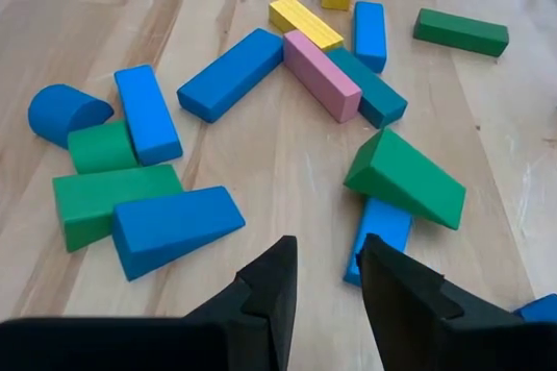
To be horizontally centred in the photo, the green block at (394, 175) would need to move left.
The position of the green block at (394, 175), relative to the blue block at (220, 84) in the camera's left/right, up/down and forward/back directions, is 10 centimetres to the right, 6 centimetres down and 5 centimetres back.
